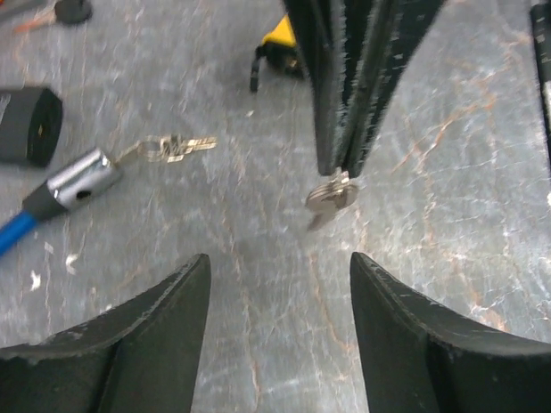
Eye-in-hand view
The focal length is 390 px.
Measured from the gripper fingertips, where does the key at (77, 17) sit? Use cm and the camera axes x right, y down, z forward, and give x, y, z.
(-16.2, -17.5, 15.3)
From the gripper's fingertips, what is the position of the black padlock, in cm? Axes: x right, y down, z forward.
(-17.5, -8.3, 10.1)
